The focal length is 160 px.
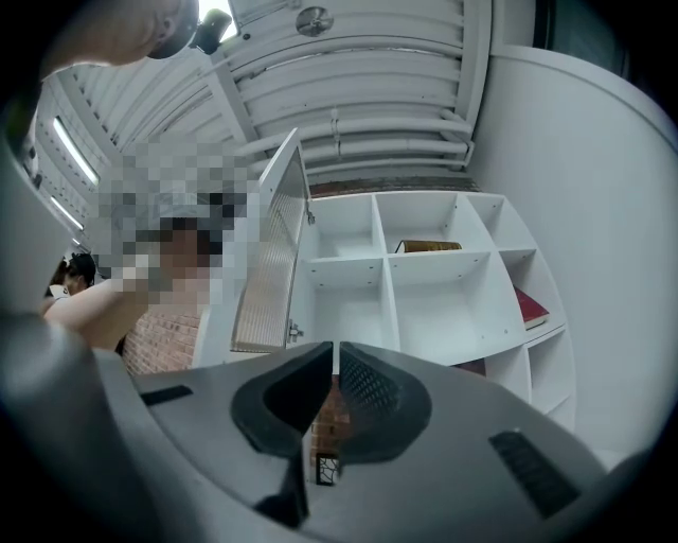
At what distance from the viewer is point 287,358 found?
77 millimetres

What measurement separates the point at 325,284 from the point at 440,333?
50.5 cm

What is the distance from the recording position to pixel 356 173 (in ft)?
3.92

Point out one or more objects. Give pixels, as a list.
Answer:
- slanted panel (265, 265)

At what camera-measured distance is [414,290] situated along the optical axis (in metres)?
0.65

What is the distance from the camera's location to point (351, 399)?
90 mm

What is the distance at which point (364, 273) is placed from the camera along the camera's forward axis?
56.2 centimetres

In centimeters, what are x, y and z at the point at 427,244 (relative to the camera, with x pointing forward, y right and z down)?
(47.7, 28.4, -7.7)

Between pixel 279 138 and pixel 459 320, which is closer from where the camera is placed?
pixel 459 320

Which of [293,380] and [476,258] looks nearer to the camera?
[293,380]

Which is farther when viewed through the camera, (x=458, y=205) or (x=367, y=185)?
(x=367, y=185)

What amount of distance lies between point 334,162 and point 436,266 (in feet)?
3.44

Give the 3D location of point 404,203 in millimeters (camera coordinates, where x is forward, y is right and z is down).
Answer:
(653, 285, -288)

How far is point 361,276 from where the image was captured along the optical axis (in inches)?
22.84

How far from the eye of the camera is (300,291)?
512 millimetres

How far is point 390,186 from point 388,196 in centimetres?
59.9

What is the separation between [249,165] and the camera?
1.04m

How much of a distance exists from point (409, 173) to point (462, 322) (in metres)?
1.20
